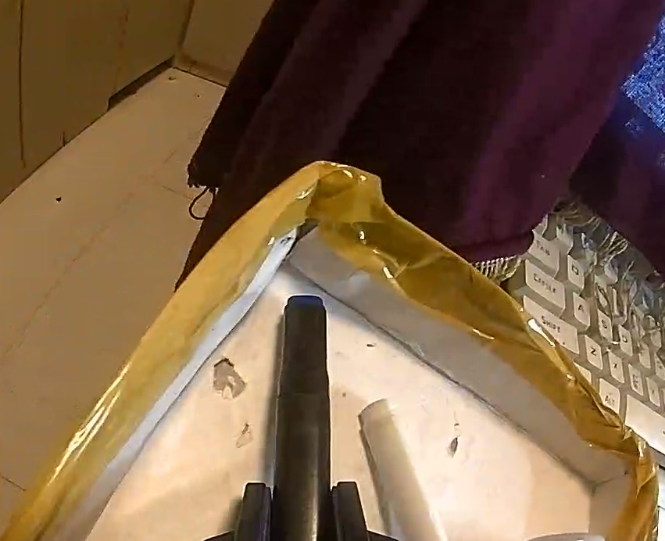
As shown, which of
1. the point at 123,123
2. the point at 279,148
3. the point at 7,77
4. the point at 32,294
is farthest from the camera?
the point at 123,123

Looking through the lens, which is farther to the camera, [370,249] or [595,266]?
[595,266]

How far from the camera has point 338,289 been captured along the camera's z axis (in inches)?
6.30

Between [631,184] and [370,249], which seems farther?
[631,184]

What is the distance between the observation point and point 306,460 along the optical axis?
0.115 m

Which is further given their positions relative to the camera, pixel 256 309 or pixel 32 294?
pixel 32 294

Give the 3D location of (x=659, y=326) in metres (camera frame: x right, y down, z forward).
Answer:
(0.193, 0.021, 0.234)

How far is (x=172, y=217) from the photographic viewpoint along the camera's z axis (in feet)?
3.652

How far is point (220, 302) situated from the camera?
105 mm

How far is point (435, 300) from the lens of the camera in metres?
0.154

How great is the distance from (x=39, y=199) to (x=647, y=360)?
46.76 inches

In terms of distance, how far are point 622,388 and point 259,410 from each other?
177 millimetres

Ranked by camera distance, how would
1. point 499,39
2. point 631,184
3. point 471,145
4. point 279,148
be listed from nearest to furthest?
point 499,39 < point 471,145 < point 279,148 < point 631,184

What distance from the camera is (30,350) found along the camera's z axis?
0.792 metres

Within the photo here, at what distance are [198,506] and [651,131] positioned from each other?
270 mm

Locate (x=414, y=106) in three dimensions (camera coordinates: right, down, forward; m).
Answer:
(0.026, -0.052, 0.142)

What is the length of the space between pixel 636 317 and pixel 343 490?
205mm

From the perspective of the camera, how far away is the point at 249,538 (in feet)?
0.279

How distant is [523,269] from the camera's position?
0.197 metres

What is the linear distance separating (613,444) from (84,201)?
1158mm

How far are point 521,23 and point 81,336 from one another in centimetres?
93.7

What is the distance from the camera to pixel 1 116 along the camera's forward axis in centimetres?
78.2

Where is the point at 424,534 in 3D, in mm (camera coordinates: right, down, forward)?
(28, 74, 120)
